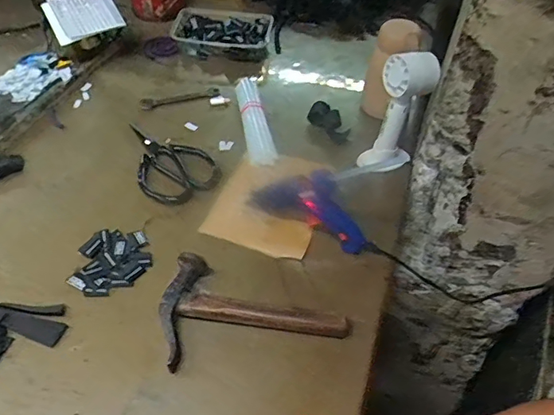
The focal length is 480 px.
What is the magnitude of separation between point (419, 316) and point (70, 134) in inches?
24.10

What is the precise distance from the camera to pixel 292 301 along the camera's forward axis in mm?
551

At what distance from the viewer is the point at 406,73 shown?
1.881 feet

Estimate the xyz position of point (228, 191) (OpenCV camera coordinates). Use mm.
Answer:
(-63, -21, 626)

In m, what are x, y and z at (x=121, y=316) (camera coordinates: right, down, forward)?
(-0.163, 0.114, 0.507)

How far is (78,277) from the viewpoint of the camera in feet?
1.737

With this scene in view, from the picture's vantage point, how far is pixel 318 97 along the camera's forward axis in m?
0.756

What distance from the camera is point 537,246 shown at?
59.8cm

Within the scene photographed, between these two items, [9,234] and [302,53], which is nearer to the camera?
[9,234]

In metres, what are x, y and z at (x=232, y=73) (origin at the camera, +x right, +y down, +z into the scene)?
(-0.080, -0.238, 0.857)

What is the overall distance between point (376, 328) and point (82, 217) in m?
0.377

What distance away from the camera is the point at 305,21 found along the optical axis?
1023 millimetres

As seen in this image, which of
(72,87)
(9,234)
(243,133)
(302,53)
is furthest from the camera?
(302,53)

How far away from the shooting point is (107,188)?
63.7cm

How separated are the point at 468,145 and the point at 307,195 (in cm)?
18.6

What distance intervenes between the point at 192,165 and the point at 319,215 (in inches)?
8.11

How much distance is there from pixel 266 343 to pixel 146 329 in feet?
0.411

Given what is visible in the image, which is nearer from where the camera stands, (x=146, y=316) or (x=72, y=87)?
(x=146, y=316)

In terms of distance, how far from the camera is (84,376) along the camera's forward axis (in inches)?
18.02

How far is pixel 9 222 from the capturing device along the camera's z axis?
23.22 inches

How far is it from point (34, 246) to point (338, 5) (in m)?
0.741

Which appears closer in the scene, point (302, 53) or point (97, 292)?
point (97, 292)

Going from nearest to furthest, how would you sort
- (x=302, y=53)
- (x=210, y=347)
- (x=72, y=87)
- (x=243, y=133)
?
(x=210, y=347), (x=243, y=133), (x=72, y=87), (x=302, y=53)
